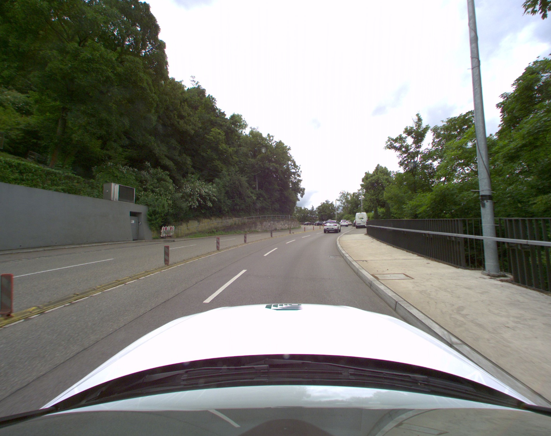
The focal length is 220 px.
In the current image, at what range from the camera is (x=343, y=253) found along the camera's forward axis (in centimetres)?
937

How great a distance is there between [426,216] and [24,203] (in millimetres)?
18622

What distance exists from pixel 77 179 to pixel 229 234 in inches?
574

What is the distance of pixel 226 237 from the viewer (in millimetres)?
21767

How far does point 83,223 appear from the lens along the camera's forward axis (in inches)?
543

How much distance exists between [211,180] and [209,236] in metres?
11.5

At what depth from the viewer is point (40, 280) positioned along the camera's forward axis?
585 centimetres

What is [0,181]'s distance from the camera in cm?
1079

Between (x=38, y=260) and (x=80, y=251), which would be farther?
(x=80, y=251)

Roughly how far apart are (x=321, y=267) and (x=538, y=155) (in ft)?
25.4

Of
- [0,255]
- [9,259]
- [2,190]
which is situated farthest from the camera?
[2,190]

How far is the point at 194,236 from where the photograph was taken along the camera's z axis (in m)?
21.2

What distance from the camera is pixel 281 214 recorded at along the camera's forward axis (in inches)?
1816

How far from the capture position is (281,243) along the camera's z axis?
15645mm

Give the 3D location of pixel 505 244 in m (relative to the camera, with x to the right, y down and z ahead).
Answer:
(4.70, 0.53, 4.38)

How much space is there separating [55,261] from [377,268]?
37.7 feet

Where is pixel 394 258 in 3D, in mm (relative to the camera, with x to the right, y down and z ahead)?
(4160, 1389, 7533)

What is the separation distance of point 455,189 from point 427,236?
2385 millimetres

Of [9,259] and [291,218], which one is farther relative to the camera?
[291,218]

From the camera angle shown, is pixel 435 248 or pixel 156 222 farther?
pixel 156 222

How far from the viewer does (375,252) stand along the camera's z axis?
9138 mm

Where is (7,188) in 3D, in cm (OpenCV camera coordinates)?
(-1253, -136, 1062)

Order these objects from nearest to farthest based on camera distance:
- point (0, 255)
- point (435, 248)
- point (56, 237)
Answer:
point (435, 248), point (0, 255), point (56, 237)
